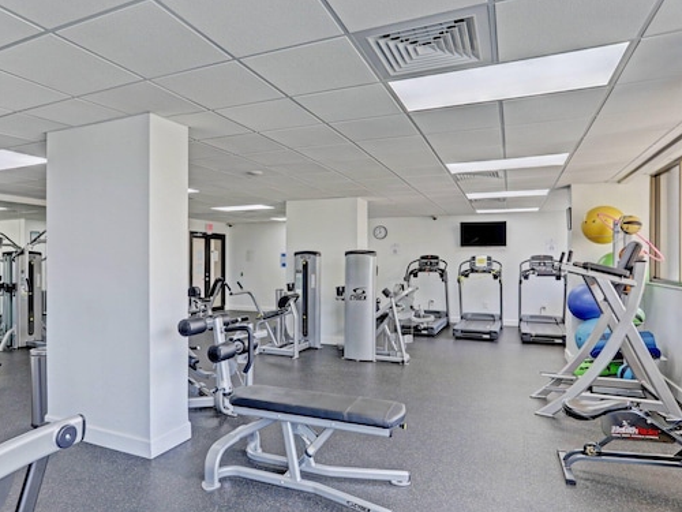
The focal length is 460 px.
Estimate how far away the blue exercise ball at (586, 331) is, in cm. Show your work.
Endpoints: (594, 318), (578, 348)
Physical size ≈ 38.1 cm
Size in pixels = √((594 - 578)² + (348 - 318)²) = 34 px
Distance = focal length × physical size / size in pixels = 460 × 38.1 / 34 = 515.5 cm
